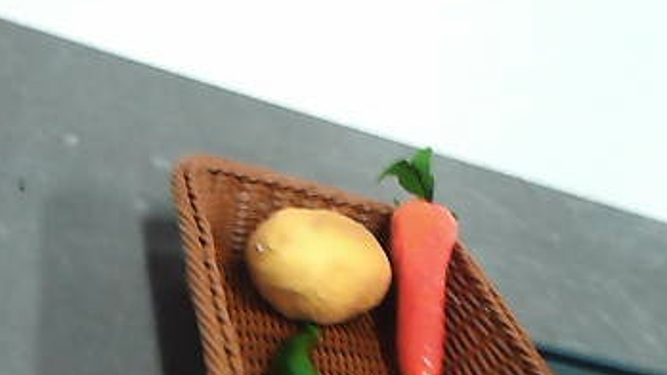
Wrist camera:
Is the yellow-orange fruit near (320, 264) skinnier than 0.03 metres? Nope
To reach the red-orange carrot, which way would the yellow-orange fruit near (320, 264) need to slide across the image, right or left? Right
